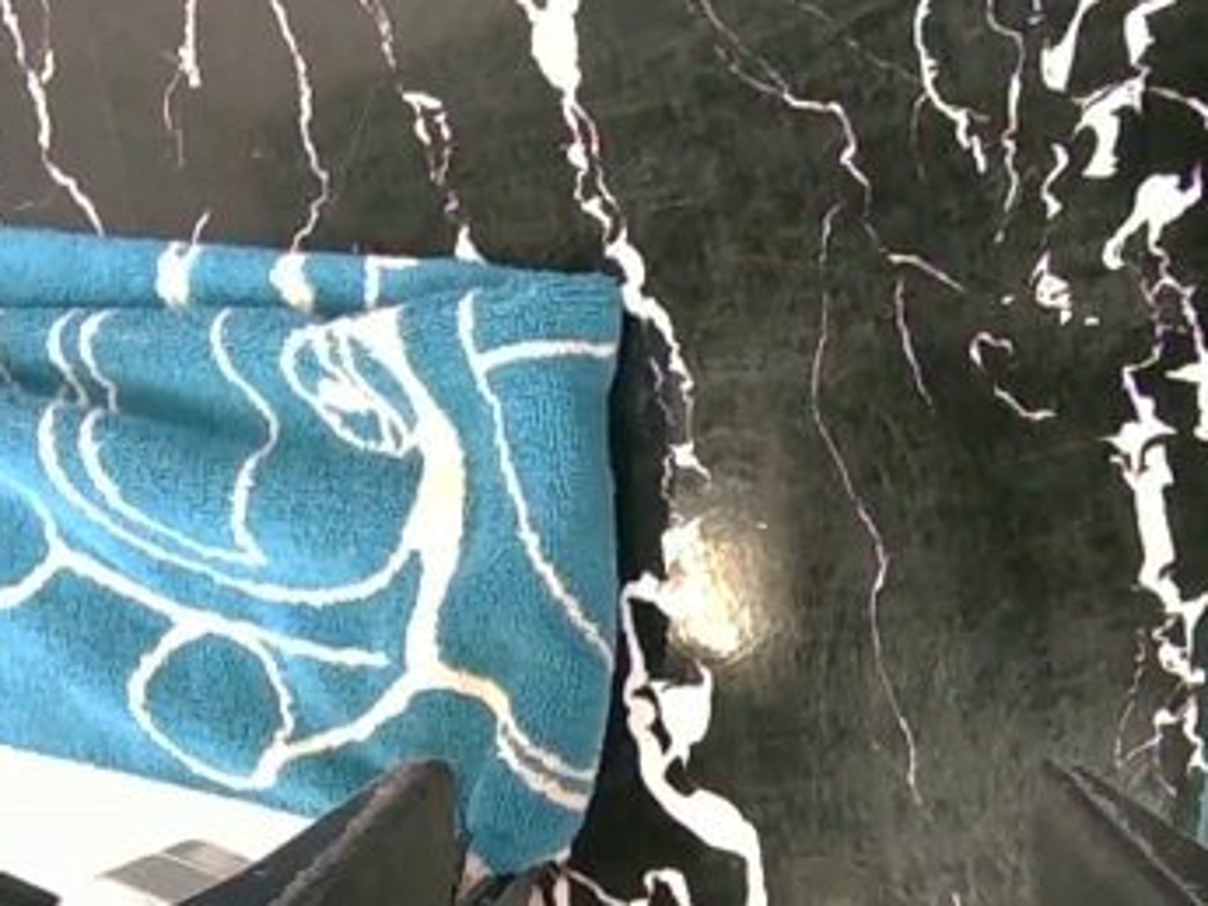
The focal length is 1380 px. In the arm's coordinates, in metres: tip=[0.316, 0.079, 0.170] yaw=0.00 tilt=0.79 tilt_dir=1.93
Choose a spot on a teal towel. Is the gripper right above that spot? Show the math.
Teal towel: pixel (197, 515)
Spot straight below the gripper: (991, 607)
Gap right in the picture: about -0.180 m
Gap up in the picture: about 0.020 m
Picture right, in the arm's axes = (cos(yaw), sin(yaw)) = (cos(0.00), sin(0.00)) = (1.000, 0.000)
Picture up, in the arm's axes = (-sin(yaw), cos(yaw)) = (0.000, 1.000)
Move = gap right * picture right + gap up * picture up = -0.180 * (1.000, 0.000) + 0.020 * (0.000, 1.000) = (-0.180, 0.020) m
New position = tip + move = (0.316, 0.079) + (-0.180, 0.020) = (0.136, 0.099) m
Length of the move = sqrt((-0.180)^2 + 0.020^2) = 0.181 m
Lined up (within 0.02 m)? 0.181 >= 0.02, so no
